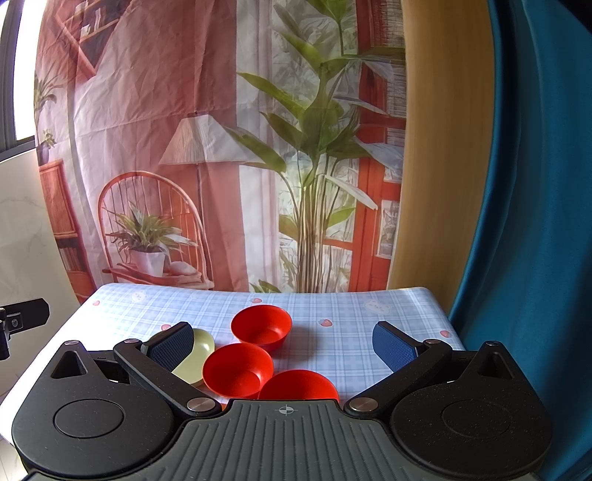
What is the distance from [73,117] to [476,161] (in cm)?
122.2

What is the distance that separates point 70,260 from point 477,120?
1.485 meters

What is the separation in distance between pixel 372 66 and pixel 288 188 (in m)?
0.367

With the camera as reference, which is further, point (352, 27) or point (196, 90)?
point (196, 90)

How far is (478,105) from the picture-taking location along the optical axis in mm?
493

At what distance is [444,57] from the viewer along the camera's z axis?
1.502 feet

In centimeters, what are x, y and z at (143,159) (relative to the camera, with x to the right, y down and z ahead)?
(-39.5, -27.9, 67.7)

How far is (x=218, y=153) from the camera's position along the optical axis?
0.646 metres

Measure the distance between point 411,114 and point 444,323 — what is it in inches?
19.52

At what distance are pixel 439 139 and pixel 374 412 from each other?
2.312 ft

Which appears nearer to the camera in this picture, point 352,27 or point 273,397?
point 273,397

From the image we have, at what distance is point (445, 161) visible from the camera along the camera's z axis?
58.4cm

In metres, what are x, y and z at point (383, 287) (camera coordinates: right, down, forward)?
(0.279, 0.079, 0.730)

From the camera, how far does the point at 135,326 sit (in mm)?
591

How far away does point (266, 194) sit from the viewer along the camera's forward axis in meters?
0.685

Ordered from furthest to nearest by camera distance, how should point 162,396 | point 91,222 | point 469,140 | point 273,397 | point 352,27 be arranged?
1. point 91,222
2. point 469,140
3. point 352,27
4. point 273,397
5. point 162,396

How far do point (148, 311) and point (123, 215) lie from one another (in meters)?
0.342

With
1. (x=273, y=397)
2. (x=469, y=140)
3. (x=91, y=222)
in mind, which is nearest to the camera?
(x=273, y=397)

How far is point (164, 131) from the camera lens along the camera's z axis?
2.074ft

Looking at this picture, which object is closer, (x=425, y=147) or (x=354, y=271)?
(x=425, y=147)

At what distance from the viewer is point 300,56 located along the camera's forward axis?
51.0 centimetres

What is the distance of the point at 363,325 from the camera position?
0.586 m

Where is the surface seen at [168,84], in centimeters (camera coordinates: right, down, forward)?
(-29.7, -45.2, 57.0)
